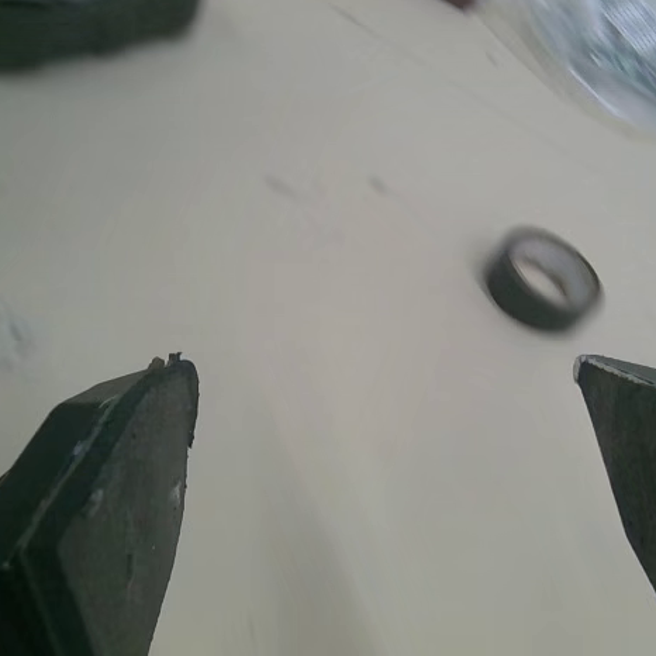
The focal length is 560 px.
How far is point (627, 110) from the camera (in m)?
0.432
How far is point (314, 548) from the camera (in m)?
0.143
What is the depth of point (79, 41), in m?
0.258
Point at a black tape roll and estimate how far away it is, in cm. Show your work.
Pixel: (542, 283)
Opposite edges: (499, 254), (589, 312)
Size in pixels = sqrt((589 - 499)**2 + (312 - 254)**2) = 107 px
True size ~ 4.7 cm
Distance = focal length * true size / size in pixels = 560 * 4.7 / 107 = 24.6 cm
